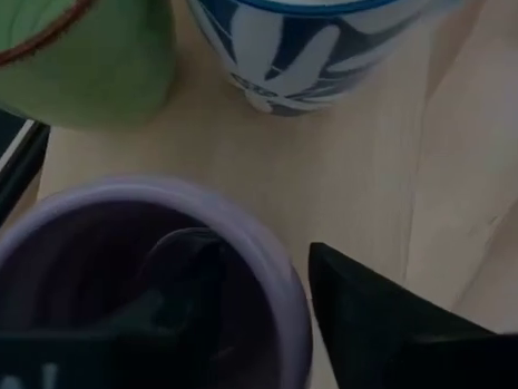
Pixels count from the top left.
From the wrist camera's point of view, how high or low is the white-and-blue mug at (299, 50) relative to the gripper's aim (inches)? 2.4 inches up.
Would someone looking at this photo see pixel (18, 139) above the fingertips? Yes.
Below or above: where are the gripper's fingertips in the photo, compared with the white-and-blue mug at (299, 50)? In the photo, the gripper's fingertips are below the white-and-blue mug at (299, 50).
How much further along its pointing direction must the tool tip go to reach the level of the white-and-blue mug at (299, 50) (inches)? The white-and-blue mug at (299, 50): 0.3 inches.
